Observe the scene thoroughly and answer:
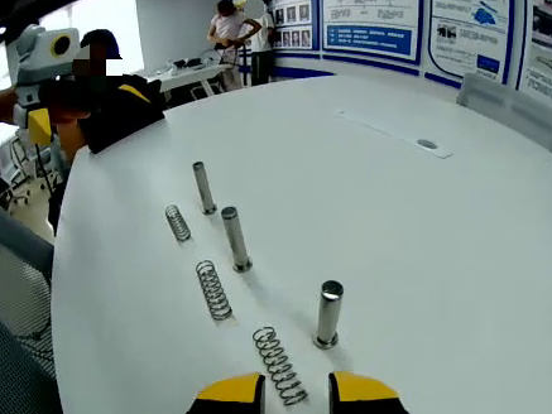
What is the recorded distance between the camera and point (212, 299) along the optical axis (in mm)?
192

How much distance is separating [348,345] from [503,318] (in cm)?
13.9

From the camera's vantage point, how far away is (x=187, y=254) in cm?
23.8

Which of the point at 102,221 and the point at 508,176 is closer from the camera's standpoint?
the point at 102,221

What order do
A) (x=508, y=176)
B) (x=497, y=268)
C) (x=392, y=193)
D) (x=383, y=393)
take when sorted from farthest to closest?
(x=508, y=176), (x=392, y=193), (x=497, y=268), (x=383, y=393)

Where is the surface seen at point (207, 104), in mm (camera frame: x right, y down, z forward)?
(-208, -317, 754)

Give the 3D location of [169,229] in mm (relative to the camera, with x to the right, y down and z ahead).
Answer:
(-115, 21, 272)

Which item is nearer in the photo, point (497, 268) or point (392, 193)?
point (497, 268)

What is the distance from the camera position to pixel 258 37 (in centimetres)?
304.2

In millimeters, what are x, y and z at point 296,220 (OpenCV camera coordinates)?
(20, 13, 264)

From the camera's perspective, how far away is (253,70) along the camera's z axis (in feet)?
11.548

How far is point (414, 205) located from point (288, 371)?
226mm

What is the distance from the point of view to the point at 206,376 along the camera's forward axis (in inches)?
5.58

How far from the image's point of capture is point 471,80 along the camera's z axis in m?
0.721

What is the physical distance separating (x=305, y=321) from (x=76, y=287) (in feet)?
0.775

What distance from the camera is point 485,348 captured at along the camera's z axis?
12.8 centimetres

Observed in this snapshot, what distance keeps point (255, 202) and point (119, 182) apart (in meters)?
0.262

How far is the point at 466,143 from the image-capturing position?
17.57 inches

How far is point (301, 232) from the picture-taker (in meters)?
0.248

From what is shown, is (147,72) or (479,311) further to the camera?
(147,72)

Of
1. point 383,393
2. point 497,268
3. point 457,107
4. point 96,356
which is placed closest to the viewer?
point 383,393

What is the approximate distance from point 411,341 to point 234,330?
125mm

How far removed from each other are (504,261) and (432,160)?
217mm
